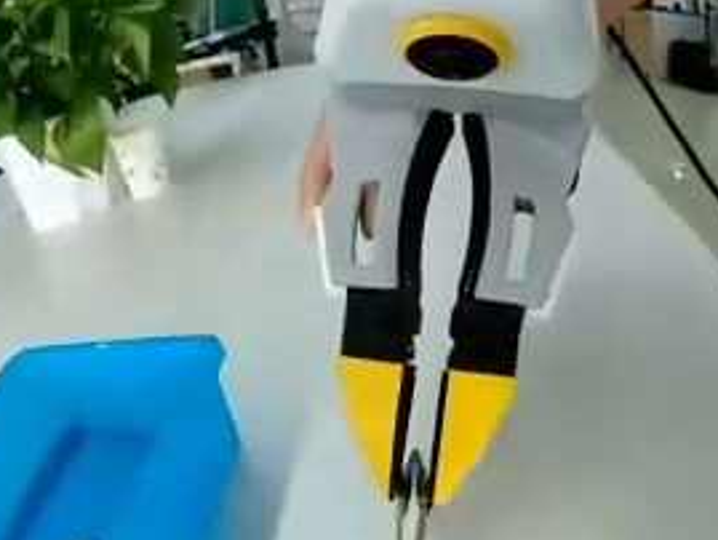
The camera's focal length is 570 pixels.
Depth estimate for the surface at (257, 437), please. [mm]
246 millimetres
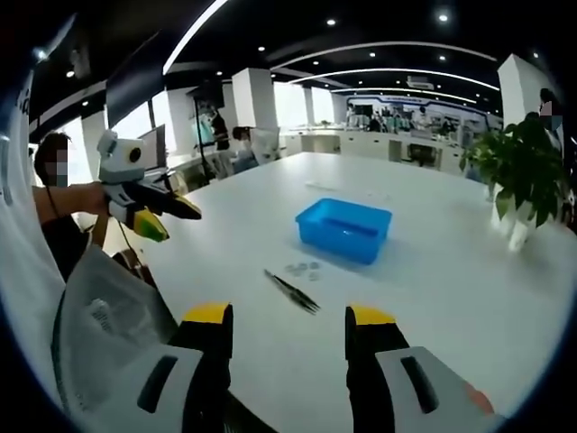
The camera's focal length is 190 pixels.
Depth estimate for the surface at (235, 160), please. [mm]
2515 millimetres
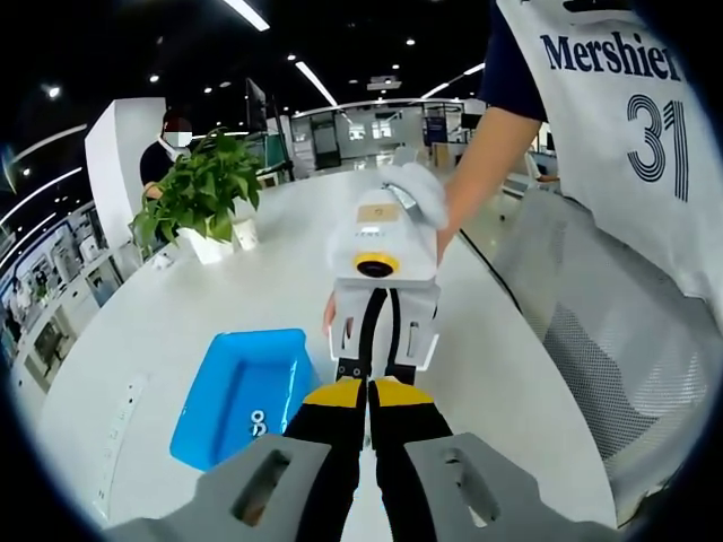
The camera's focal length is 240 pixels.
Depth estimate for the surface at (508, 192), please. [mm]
2074 millimetres
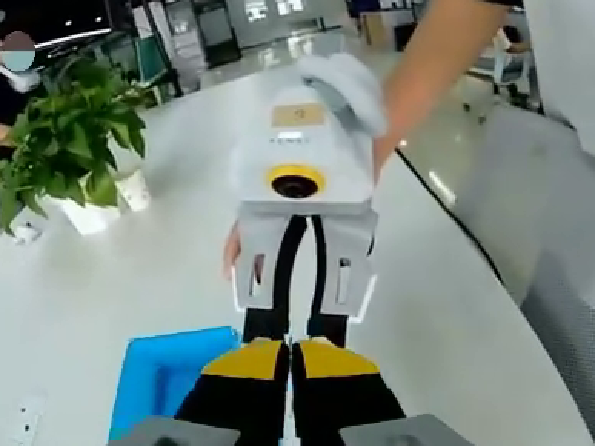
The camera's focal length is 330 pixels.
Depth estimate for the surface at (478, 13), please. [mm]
223 millimetres
